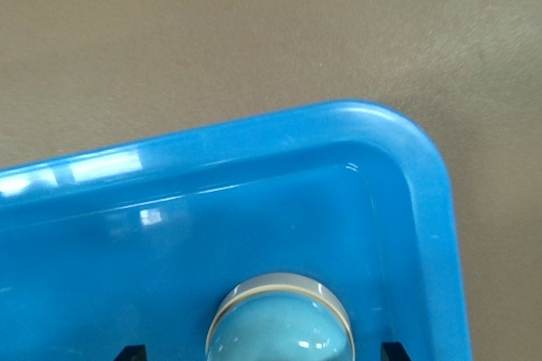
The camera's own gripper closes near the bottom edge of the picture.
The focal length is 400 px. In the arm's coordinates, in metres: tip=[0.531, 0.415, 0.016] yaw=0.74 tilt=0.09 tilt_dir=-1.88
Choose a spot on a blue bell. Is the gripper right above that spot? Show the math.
Blue bell: at (279, 342)
Where the gripper would land: (264, 351)
Offset right in the image ≈ 0.008 m
Offset up in the image ≈ 0.013 m
Image right, in the arm's axes = (cos(yaw), sin(yaw)) = (cos(0.74), sin(0.74)) = (0.738, 0.674)
Image up, in the arm's axes = (-sin(yaw), cos(yaw)) = (-0.674, 0.738)
Move = offset right · image right + offset up · image up = 0.008 · (0.738, 0.674) + 0.013 · (-0.674, 0.738) = (-0.003, 0.015) m
New position = tip + move = (0.531, 0.415) + (-0.003, 0.015) = (0.528, 0.430) m
Length of the move = √((-0.003)² + 0.015²) = 0.015 m
Lined up (within 0.02 m)? 0.015 < 0.02, so yes
